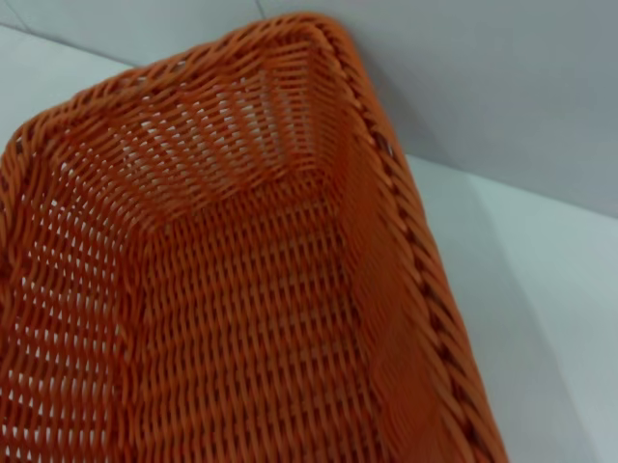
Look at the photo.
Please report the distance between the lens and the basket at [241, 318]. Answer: 310 mm
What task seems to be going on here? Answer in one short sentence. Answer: It isn't clear, but the camera is looking down into an empty woven container, perhaps to put something in it.
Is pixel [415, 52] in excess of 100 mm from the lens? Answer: yes
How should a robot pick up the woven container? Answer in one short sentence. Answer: Grip it gently by its thick braided rim and keep it level while lifting.
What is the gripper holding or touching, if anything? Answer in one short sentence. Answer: No gripper can be seen in the photo, so nothing is seen being held or touched.
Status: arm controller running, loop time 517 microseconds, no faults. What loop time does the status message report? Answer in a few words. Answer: 517 microseconds
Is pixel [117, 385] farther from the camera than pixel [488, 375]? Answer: yes
